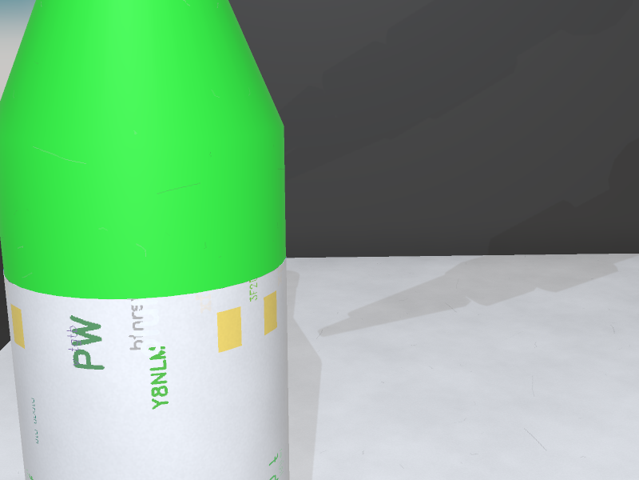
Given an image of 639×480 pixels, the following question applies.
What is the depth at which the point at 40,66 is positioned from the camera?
173 mm

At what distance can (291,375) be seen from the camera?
0.50 m

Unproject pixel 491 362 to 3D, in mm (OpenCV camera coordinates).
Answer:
(119, 85, 519)

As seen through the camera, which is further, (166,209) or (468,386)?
(468,386)

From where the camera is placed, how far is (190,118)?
17.1 centimetres

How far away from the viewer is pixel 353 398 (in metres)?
0.47

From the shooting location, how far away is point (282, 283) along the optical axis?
0.20 m

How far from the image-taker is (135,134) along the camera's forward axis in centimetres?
16.6

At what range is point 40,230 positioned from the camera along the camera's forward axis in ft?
0.57

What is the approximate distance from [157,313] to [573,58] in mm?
682

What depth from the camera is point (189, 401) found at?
0.18 m

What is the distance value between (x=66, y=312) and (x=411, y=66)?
0.63 metres

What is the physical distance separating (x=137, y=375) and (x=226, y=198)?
1.85 inches

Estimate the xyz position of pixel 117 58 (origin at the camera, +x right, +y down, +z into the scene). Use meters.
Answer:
(-0.045, -0.041, 0.169)

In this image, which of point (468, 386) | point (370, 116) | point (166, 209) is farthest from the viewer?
point (370, 116)

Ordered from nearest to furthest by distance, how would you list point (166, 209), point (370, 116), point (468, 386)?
1. point (166, 209)
2. point (468, 386)
3. point (370, 116)

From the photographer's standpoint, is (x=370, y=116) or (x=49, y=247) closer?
(x=49, y=247)

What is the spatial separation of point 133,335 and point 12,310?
37 millimetres

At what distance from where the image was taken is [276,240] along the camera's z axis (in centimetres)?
19.8

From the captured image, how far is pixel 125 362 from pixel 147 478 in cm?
3.1

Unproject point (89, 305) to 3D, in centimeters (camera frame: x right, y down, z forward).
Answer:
(-5.3, 1.5, 17.4)
